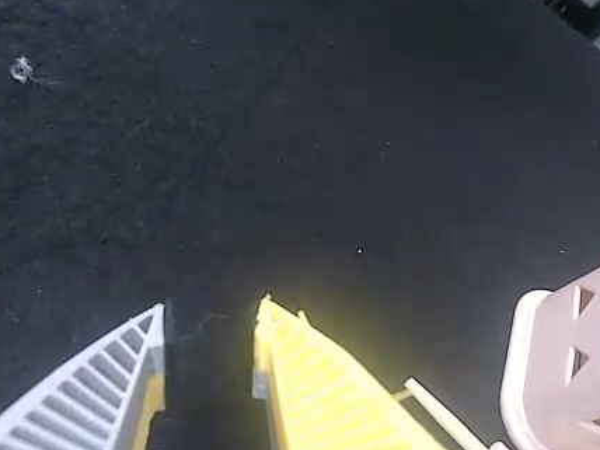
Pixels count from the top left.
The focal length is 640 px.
Prompt: Looking at this photo, what's the depth of the table seen at x=87, y=115?
A) 203 millimeters
B) 1884 millimeters
C) 897 millimeters
D) 427 millimeters
Response: A

Prompt: What distance is there between the spot at pixel x=251, y=152 and the table seen at x=87, y=115?
A) 58 millimeters
B) 37 millimeters
Response: A

Prompt: Tell me the distance from the camera to the spot at pixel x=477, y=87.
A) 307 millimeters
B) 505 millimeters
Response: A

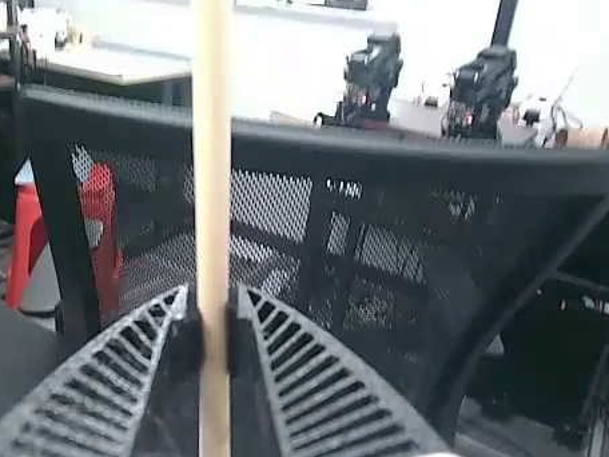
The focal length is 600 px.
Prompt: Looking at this photo, what's the depth of the red stool seen at x=91, y=230?
A) 443 millimeters
B) 1029 millimeters
C) 675 millimeters
Response: A

Prompt: What distance is there between the red stool seen at x=91, y=230 and the chopstick seen at x=214, y=83?
A) 365 millimeters
B) 188 millimeters
C) 710 millimeters
D) 96 millimeters
Response: A

Prompt: Tell me the distance from the camera to the chopstick seen at x=214, y=83.
A) 53 millimeters
B) 221 millimeters
C) 108 millimeters
Response: C

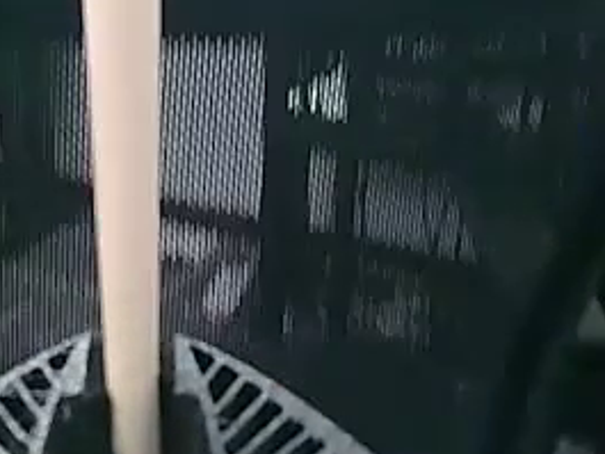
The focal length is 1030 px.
Prompt: Looking at this photo, what's the depth of the spot at pixel x=192, y=220?
A) 1866 millimeters
B) 3749 millimeters
C) 462 millimeters
D) 929 millimeters
Response: C

Prompt: What distance is there between the spot at pixel x=318, y=277 and the spot at pixel x=218, y=42?
A) 17 millimeters
B) 71 millimeters
C) 34 millimeters
D) 148 millimeters
Response: D

Prompt: Tell me the distance from the camera to the spot at pixel x=318, y=277.
A) 333 millimeters
B) 500 millimeters
Response: B

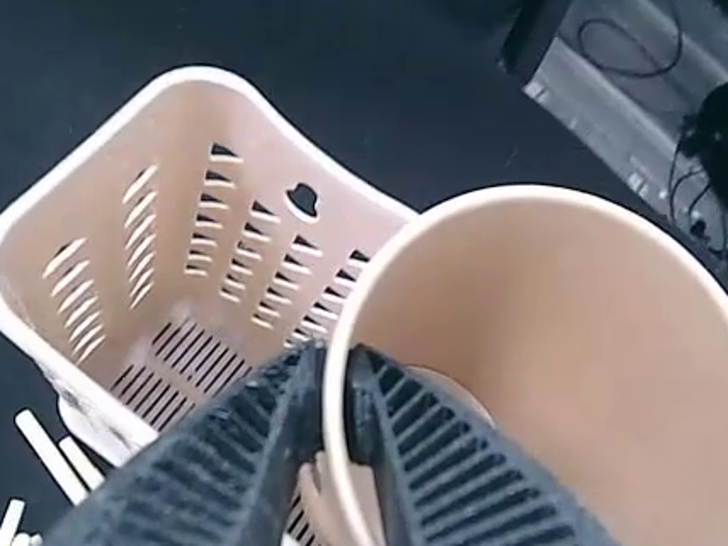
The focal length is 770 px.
Prompt: Looking at this photo, what's the depth of the spot at pixel x=155, y=528?
A) 90 millimeters
B) 20 millimeters
C) 42 millimeters
D) 9 millimeters
Response: A

Prompt: What distance is there between the spot at pixel x=283, y=111 and the spot at pixel x=324, y=101?
Response: 20 millimeters.

Prompt: Tell me the distance from the camera to the spot at pixel x=283, y=111.
A) 622 millimeters
B) 207 millimeters
C) 1079 millimeters
D) 359 millimeters
Response: D

